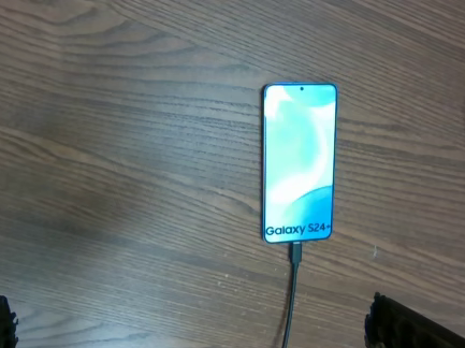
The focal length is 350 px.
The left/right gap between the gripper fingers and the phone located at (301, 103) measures 11.6 centimetres right.
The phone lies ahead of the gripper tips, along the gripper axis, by 26.8 centimetres.
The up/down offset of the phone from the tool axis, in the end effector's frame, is 0.3 centimetres up.
